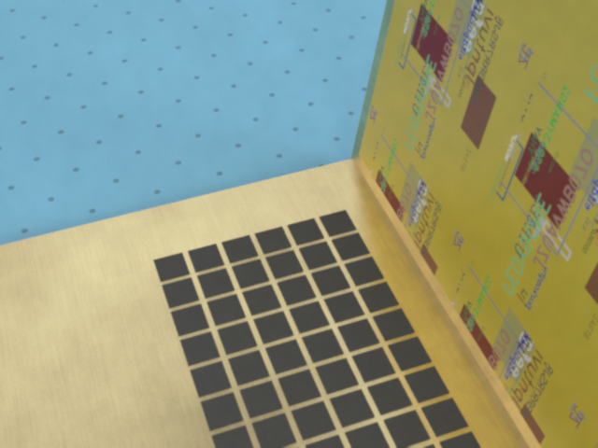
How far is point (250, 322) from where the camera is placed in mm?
445

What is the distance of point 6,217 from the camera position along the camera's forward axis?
0.515m

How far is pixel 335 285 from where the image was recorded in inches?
18.13

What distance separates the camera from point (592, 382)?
1.133 ft

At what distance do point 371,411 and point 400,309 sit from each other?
0.063 meters

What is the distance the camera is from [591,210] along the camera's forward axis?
33.2 cm

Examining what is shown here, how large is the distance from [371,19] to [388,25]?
201mm

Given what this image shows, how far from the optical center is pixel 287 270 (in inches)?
18.43

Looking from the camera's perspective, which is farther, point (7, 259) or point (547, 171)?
point (7, 259)

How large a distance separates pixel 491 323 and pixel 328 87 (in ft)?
0.813

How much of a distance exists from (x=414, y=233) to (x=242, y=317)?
10.2cm

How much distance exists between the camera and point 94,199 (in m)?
0.526

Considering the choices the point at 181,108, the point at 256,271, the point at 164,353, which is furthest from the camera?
the point at 181,108

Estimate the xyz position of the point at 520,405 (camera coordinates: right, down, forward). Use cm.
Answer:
(9.9, 8.1, 39.5)

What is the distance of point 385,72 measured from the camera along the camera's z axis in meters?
0.475

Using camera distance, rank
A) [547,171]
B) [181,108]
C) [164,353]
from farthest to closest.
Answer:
[181,108]
[164,353]
[547,171]

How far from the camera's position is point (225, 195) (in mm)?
510

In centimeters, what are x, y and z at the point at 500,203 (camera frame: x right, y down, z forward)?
(8.8, -0.9, 38.9)

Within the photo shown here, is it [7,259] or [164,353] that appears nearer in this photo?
[164,353]

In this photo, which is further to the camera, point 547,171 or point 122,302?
point 122,302

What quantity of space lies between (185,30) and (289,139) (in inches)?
5.80

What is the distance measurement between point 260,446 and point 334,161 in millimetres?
211

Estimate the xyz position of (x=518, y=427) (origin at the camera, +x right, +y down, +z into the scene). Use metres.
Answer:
(0.099, 0.093, 0.401)
